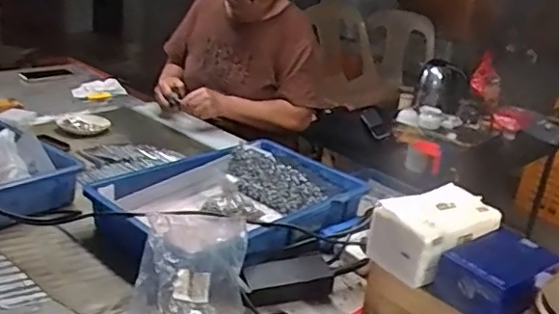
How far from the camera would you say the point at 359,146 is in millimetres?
1892

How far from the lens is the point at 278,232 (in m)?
0.902

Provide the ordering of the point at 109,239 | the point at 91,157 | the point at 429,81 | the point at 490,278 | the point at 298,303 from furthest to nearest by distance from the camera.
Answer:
1. the point at 429,81
2. the point at 91,157
3. the point at 109,239
4. the point at 298,303
5. the point at 490,278

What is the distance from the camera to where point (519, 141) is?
80.72 inches

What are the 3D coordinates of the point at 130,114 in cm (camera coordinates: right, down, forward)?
(-36.3, -10.5, 144.4)

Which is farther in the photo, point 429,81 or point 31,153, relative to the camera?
point 429,81

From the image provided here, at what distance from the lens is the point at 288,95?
140.8 centimetres

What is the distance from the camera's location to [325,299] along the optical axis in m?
0.857

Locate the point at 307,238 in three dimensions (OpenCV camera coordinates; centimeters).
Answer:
(4.4, 12.5, 90.7)

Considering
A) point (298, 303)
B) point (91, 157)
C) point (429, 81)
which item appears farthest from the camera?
point (429, 81)

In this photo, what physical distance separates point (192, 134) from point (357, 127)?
0.649 m

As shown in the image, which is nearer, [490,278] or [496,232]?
[490,278]

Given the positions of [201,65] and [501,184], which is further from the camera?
[501,184]

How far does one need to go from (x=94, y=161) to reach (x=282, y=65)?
1.590 ft

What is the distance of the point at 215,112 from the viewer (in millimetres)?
1373

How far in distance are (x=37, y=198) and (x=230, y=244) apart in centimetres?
36.6

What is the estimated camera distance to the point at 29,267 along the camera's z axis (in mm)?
840

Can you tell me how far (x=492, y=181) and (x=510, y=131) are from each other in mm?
221

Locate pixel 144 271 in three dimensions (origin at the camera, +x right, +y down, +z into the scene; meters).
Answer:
(-0.172, 0.145, 0.754)

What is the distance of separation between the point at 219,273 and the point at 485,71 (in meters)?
1.567

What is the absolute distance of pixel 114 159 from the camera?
1168 millimetres

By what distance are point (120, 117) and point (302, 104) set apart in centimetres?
44.1

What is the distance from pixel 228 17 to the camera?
4.549 ft
